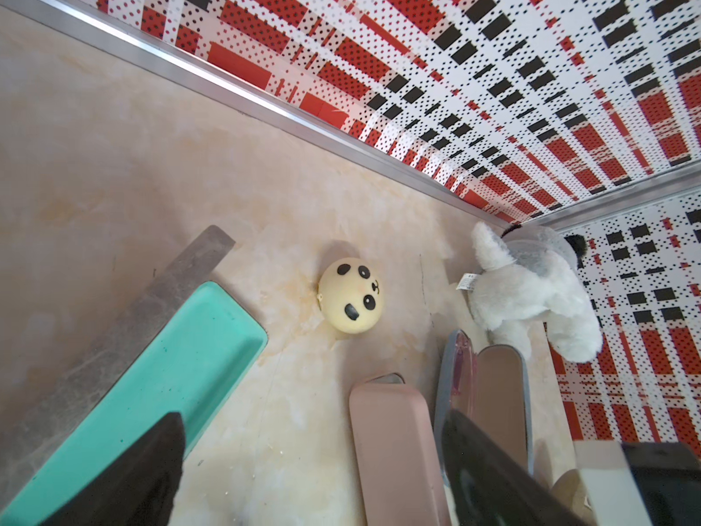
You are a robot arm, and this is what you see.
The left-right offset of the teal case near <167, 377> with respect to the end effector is ten centimetres to the left.
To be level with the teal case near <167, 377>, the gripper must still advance eight centimetres.
